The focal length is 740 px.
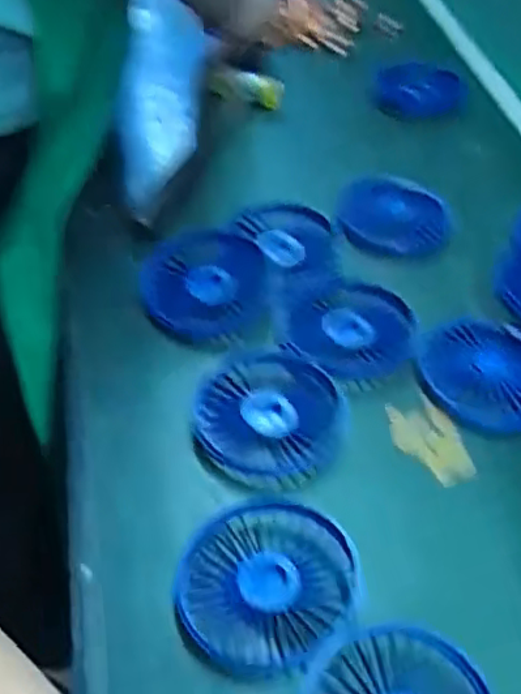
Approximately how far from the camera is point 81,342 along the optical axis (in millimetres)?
495

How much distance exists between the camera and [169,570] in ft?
1.203

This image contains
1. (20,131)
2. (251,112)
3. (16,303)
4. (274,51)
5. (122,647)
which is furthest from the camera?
(274,51)

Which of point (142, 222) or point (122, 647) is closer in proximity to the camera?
point (122, 647)

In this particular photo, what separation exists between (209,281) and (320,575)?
0.225 meters

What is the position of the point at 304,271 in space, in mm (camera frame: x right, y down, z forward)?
(31, -52, 521)

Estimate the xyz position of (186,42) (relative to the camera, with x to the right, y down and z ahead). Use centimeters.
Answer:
(-7.7, -31.6, 79.4)

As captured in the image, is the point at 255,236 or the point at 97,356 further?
the point at 255,236

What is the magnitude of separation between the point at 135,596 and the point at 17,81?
338mm

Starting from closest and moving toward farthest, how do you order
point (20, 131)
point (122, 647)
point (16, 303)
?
point (122, 647) → point (20, 131) → point (16, 303)

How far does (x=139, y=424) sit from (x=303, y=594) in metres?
0.148

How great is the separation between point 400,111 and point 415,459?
0.447 metres

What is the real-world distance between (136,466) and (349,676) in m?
0.168

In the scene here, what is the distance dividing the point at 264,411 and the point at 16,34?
276 millimetres

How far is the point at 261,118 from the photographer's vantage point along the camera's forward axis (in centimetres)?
69.9

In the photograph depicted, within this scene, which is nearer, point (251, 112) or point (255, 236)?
point (255, 236)

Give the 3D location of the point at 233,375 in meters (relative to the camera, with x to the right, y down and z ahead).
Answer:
(-0.017, 0.017, 0.450)

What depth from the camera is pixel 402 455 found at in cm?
42.8

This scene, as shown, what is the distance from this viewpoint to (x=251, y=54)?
2.578 feet

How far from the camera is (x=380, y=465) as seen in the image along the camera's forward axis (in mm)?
422

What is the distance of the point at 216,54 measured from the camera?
0.805 meters

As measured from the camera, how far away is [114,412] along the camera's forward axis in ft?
1.470

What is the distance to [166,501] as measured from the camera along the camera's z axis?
40.0 centimetres
